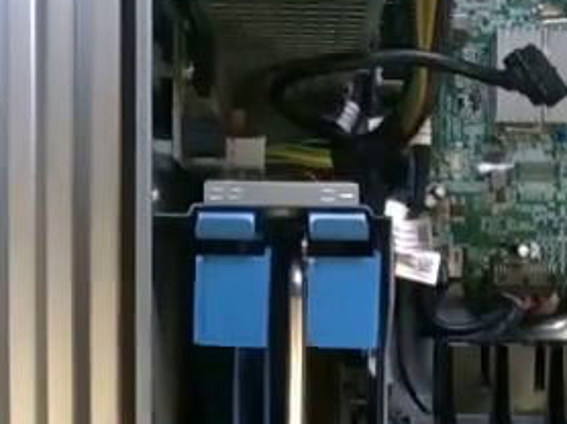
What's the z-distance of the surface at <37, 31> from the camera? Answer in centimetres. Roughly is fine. 40 centimetres
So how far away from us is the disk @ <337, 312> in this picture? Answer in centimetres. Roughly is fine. 23 centimetres
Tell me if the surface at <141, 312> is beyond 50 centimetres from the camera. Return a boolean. false
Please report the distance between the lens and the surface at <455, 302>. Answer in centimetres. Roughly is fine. 37 centimetres
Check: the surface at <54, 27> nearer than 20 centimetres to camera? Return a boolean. false
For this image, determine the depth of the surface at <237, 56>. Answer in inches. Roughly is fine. 12 inches
